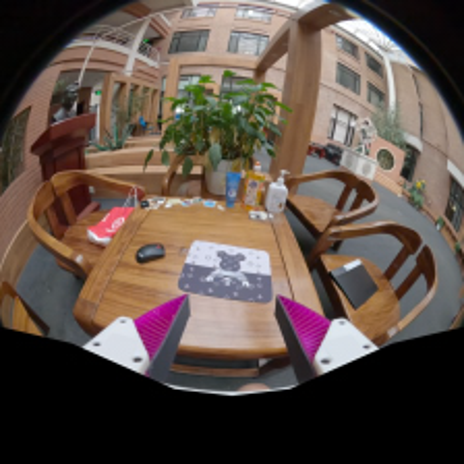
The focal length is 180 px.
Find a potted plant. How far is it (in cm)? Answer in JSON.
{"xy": [216, 125], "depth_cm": 99.2}
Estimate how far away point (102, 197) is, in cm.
185.9
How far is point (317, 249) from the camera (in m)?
0.893
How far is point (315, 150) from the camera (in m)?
5.550
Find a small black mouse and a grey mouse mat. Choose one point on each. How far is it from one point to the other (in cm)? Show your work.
Small black mouse: at (150, 253), depth ~ 49.6 cm
Grey mouse mat: at (226, 270), depth ~ 51.5 cm
Offset in the image plane ~ 23.2 cm
Depth offset = 51.5 - 49.6 = 1.9 cm
Distance = sqrt(offset in the image plane**2 + depth offset**2) = sqrt(23.2**2 + 1.9**2) = 23.3 cm
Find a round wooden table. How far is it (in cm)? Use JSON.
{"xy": [125, 291], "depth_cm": 39.9}
